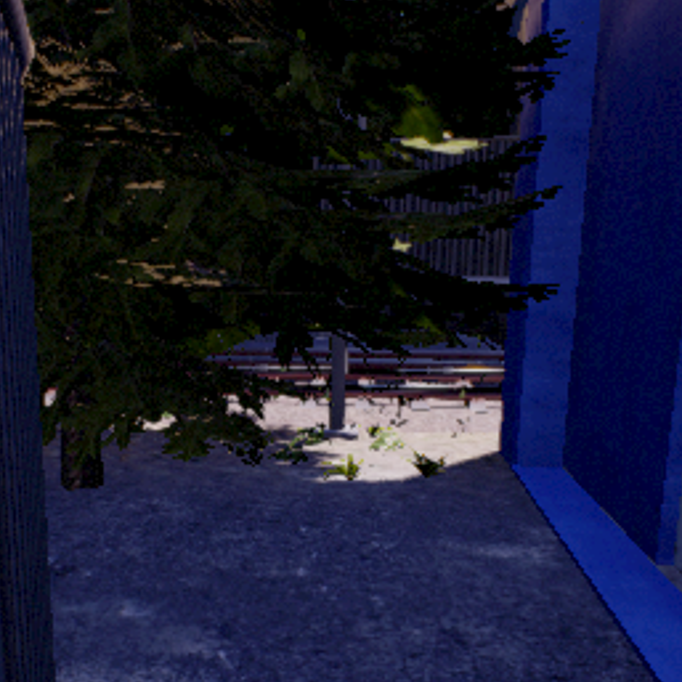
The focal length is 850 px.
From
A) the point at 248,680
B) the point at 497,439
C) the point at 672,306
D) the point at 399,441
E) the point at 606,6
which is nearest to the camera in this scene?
the point at 248,680

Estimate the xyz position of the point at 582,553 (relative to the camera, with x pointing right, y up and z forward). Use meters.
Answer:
(1.68, -1.55, 6.10)

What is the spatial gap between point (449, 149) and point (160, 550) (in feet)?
16.8

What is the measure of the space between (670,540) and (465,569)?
53.8 inches

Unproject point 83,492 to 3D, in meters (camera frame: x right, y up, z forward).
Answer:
(-2.40, -1.42, 7.53)

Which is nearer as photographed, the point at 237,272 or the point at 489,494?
the point at 237,272

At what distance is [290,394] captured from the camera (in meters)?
8.51

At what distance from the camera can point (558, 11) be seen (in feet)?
28.1

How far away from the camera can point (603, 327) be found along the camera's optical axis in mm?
7660

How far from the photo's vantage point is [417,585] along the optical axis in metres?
5.46

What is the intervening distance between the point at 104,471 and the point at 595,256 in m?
5.09

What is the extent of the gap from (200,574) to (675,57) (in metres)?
4.72

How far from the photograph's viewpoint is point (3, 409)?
200cm

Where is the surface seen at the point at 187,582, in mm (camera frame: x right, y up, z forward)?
(-1021, -1604, 5335)

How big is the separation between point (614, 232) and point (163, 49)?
12.9ft

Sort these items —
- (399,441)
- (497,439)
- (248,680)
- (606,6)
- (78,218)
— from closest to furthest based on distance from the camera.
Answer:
(248,680) < (78,218) < (606,6) < (399,441) < (497,439)

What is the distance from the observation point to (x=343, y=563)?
229 inches

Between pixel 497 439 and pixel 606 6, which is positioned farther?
pixel 497 439

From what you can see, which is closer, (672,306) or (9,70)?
(9,70)

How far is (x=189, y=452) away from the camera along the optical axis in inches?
240

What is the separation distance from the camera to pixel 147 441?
992cm

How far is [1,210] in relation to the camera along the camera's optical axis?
2.20m

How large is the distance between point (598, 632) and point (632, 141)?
4018 millimetres
